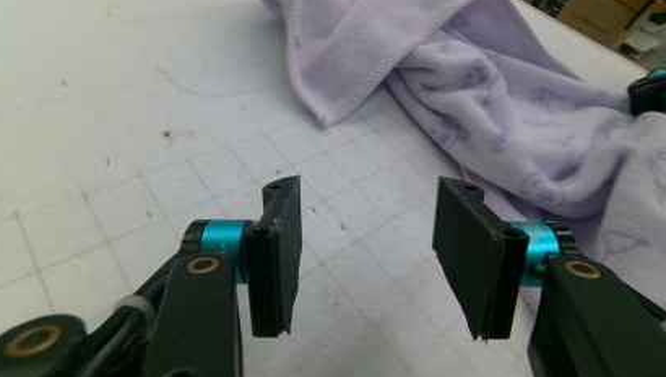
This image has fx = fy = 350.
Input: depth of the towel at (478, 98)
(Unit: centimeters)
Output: about 19.4 cm
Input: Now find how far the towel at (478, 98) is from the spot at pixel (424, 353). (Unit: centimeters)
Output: about 13.8 cm
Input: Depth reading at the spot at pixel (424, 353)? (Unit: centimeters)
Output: about 12.4 cm
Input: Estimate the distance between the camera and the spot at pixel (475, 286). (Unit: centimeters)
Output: about 7.9 cm
